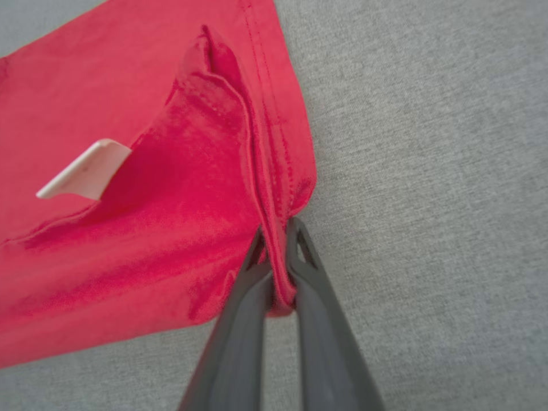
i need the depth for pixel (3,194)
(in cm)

17.6 cm

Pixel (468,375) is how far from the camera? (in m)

0.106 m

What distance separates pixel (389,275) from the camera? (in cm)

11.8 cm

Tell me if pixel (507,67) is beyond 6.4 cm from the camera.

yes

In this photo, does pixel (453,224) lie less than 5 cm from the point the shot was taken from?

no

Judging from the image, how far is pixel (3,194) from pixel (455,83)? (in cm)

26.8 cm

